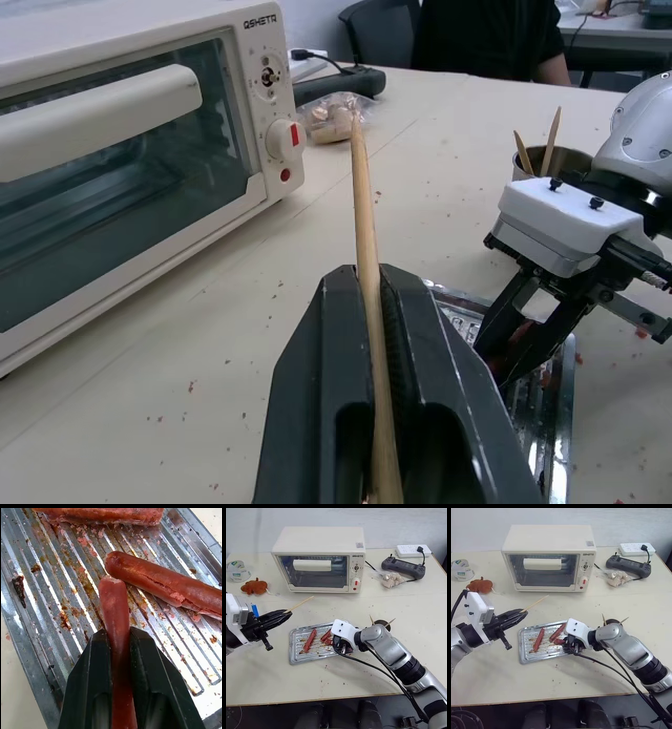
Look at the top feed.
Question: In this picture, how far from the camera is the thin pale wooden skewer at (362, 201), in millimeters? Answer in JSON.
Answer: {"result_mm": 116}

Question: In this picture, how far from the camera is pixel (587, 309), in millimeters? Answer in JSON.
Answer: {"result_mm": 212}

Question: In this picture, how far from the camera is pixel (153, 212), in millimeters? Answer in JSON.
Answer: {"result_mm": 310}

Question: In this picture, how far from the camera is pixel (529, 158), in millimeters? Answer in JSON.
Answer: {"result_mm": 330}

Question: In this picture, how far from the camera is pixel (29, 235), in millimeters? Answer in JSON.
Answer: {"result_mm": 254}

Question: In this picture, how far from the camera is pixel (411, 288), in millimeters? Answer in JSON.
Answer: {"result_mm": 80}

